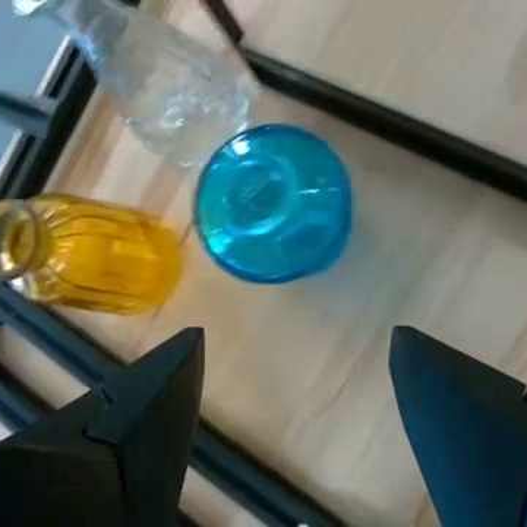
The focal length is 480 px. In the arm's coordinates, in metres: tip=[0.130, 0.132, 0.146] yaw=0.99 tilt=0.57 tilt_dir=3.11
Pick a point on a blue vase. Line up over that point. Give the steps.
Blue vase: at (273, 201)
Spot straight below the gripper: (372, 336)
Offset right in the image ≈ -0.027 m
Offset up in the image ≈ 0.054 m
Image right, in the arm's axes = (cos(yaw), sin(yaw)) = (cos(0.99), sin(0.99)) = (0.549, 0.836)
Image up, in the arm's axes = (-sin(yaw), cos(yaw)) = (-0.836, 0.549)
Move = offset right × image right + offset up × image up = -0.027 × (0.549, 0.836) + 0.054 × (-0.836, 0.549) = (-0.060, 0.007) m
Goal = tip + move = (0.130, 0.132) + (-0.060, 0.007) = (0.070, 0.139) m
Length of the move = √((-0.060)² + 0.007²) = 0.060 m
Lined up before the move (within 0.02 m)? 0.060 ≥ 0.02, so no
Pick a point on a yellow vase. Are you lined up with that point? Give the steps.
Yellow vase: at (82, 258)
Spot straight below the gripper: (372, 336)
Offset right in the image ≈ -0.122 m
Offset up in the image ≈ 0.037 m
Image right, in the arm's axes = (cos(yaw), sin(yaw)) = (cos(0.99), sin(0.99)) = (0.549, 0.836)
Image up, in the arm's axes = (-sin(yaw), cos(yaw)) = (-0.836, 0.549)
Move = offset right × image right + offset up × image up = -0.122 × (0.549, 0.836) + 0.037 × (-0.836, 0.549) = (-0.098, -0.082) m
Goal = tip + move = (0.130, 0.132) + (-0.098, -0.082) = (0.032, 0.050) m
Length of the move = √((-0.098)² + (-0.082)²) = 0.128 m
Lined up (within 0.02 m)? 0.128 ≥ 0.02, so no
